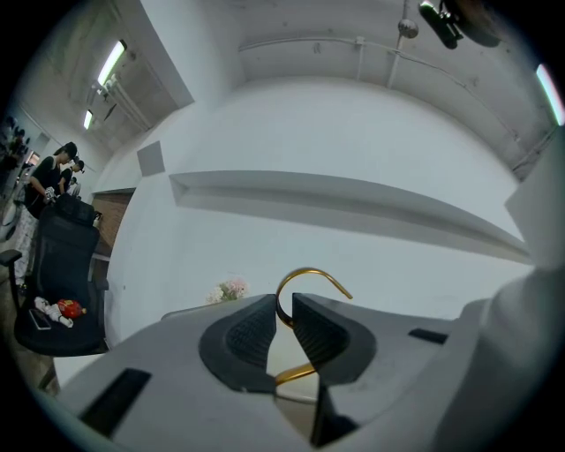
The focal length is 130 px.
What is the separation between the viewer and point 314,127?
1.953 ft

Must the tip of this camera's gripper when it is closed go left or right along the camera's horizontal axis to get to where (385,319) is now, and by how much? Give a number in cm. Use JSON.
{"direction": "right", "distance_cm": 5.3}

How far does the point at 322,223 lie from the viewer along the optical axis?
0.575 metres

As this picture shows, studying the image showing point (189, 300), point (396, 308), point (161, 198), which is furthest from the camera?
point (161, 198)

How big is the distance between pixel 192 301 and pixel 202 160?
0.762 metres

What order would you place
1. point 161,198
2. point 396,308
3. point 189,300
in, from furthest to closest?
point 161,198, point 189,300, point 396,308

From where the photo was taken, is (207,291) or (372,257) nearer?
(372,257)

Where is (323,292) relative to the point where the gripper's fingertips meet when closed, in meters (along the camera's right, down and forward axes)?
(0.149, 0.211, 0.372)

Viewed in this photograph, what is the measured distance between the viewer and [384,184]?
1.398 ft

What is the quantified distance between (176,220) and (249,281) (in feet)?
2.122

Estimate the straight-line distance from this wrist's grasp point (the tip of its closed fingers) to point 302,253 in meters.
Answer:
0.447

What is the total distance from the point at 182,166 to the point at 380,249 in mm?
1148

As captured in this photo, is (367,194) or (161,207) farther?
(161,207)

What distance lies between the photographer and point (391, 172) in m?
0.441

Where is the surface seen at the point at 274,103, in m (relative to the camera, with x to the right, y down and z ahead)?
(-0.069, -0.889, 0.766)

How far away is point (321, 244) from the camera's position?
54.5 cm

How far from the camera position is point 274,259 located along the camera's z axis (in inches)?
21.90

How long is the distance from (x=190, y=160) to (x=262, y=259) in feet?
2.412

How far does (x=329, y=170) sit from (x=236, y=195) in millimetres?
496

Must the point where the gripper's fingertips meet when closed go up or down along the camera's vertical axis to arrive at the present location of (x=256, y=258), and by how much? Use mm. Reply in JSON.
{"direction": "down", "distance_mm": 90}

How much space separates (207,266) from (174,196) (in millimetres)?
553

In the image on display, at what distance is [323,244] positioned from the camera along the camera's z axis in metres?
0.544

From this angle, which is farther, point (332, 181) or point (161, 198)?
point (161, 198)

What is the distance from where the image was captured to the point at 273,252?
0.568 metres

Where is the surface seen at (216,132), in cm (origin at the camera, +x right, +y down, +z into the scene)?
(-44.4, -61.8, 72.4)

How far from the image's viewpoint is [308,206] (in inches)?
24.15

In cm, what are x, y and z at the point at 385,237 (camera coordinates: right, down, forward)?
(45.2, 5.0, 50.7)
